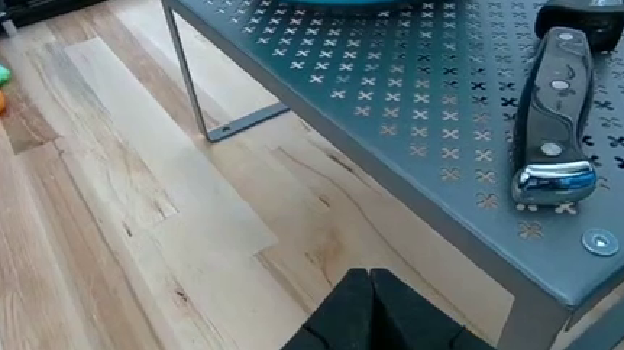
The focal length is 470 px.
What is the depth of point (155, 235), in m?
0.33
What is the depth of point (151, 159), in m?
0.39
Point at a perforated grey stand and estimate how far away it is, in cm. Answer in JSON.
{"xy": [400, 77], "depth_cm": 20.0}
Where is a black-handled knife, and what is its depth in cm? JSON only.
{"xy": [553, 181], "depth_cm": 13.5}
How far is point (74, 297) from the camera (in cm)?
29.9
